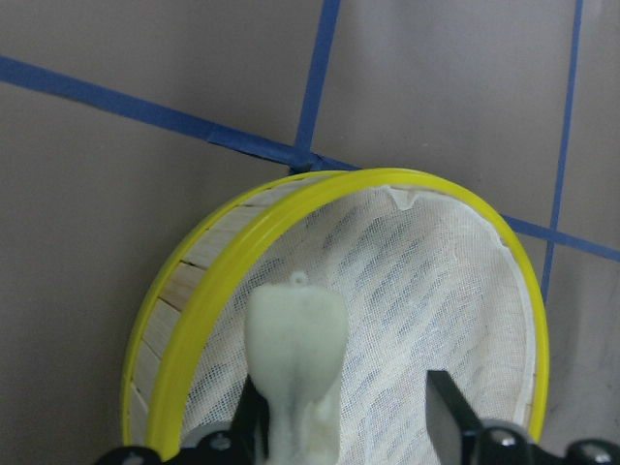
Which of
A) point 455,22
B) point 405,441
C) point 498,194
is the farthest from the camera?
point 498,194

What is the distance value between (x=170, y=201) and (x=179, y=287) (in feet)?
0.162

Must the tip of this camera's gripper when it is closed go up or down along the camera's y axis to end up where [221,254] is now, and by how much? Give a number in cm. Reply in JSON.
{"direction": "up", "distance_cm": 5.0}

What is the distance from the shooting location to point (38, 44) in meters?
0.180

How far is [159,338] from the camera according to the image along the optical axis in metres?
0.171

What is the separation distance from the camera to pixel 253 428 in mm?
119

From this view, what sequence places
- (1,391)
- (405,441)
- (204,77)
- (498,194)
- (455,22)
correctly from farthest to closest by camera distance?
1. (498,194)
2. (455,22)
3. (405,441)
4. (204,77)
5. (1,391)

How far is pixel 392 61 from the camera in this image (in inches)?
10.83

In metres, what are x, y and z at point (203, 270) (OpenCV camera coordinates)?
(-0.042, 0.015, 0.170)

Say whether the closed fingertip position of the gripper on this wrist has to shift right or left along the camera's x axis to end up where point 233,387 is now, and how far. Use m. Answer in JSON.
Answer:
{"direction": "left", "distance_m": 0.047}

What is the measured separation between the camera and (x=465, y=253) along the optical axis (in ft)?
0.817

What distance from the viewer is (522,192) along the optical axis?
34.7 centimetres

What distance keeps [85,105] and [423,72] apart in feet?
0.659

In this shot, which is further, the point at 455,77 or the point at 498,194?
the point at 498,194

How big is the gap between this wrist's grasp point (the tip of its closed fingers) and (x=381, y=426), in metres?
0.100

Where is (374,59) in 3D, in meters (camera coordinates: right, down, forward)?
(0.036, -0.103, 0.268)

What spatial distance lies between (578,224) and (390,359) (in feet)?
0.812

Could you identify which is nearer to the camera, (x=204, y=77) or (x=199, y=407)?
(x=199, y=407)

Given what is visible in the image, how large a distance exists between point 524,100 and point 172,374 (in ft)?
1.059

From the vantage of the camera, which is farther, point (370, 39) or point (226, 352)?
point (370, 39)

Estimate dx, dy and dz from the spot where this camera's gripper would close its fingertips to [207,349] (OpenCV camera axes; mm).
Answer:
(-57, -9, 29)

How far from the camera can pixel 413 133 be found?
0.285 metres

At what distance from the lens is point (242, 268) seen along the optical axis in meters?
0.161

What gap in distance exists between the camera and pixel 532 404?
26.6 centimetres

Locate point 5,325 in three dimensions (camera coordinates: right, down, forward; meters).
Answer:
(-0.123, 0.037, 0.178)

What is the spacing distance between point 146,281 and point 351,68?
16.2 centimetres

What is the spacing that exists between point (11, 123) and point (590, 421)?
1.603 feet
